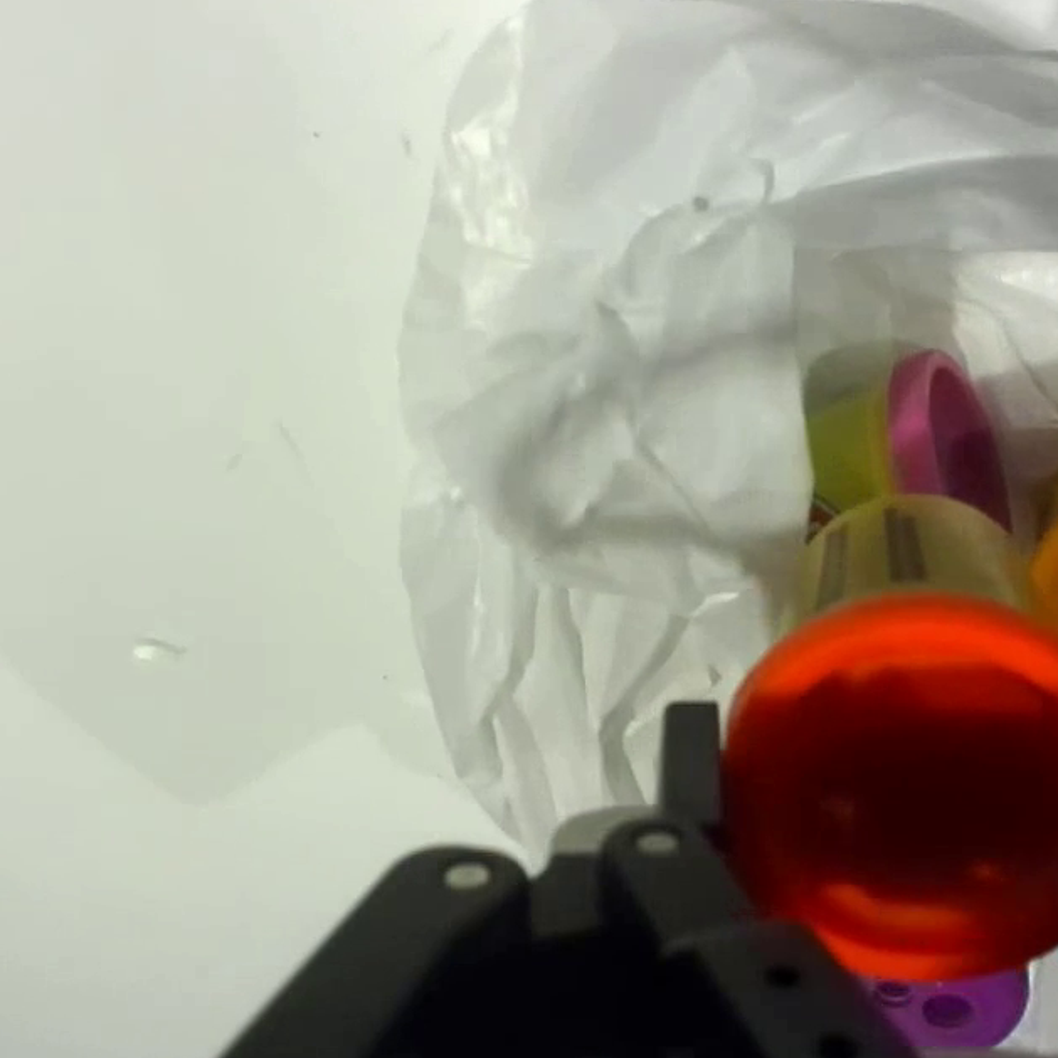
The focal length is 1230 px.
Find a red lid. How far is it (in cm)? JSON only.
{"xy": [931, 742], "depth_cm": 14.2}
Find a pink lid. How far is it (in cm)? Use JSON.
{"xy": [946, 461], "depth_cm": 23.6}
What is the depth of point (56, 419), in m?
0.327
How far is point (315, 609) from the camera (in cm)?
33.9
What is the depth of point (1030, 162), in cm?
22.9
